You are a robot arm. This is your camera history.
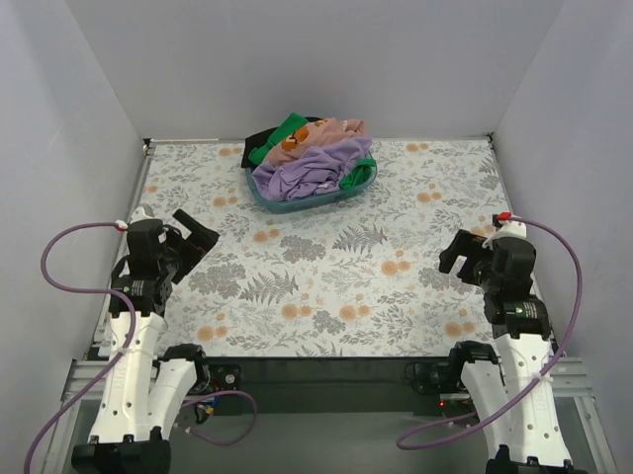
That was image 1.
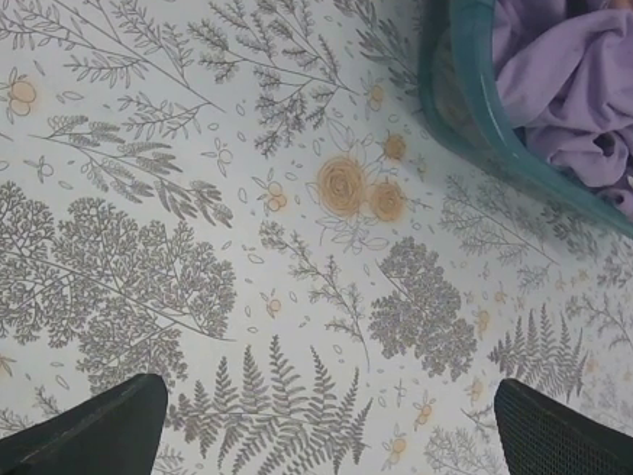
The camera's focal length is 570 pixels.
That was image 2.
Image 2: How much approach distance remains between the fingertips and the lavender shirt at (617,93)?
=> about 26 cm
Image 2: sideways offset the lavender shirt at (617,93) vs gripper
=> right: 18 cm
